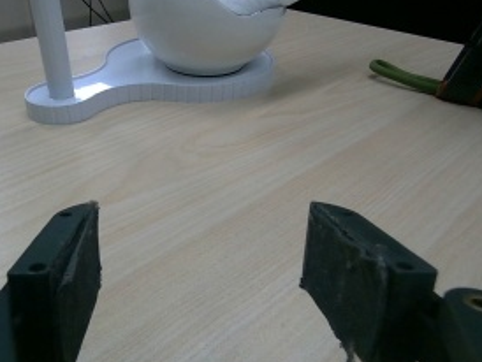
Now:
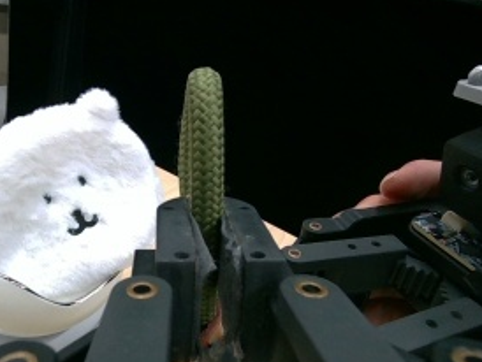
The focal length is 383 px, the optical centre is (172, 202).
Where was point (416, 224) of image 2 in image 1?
out of view
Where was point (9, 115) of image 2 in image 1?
hidden
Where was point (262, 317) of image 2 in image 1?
on the gripper
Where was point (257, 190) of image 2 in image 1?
hidden
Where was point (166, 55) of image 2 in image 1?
out of view
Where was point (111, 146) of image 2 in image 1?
out of view
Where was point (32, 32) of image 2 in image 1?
out of view
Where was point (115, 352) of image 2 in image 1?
on the gripper
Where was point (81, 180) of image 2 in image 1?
out of view
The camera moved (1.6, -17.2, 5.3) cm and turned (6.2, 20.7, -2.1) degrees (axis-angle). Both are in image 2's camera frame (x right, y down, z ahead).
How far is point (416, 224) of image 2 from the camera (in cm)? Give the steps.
Same point in image 1: out of view, so can't triangulate
Depth ~ 14.6 cm
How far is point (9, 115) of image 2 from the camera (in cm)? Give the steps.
Same point in image 1: hidden, so can't triangulate
Depth ~ 136.4 cm
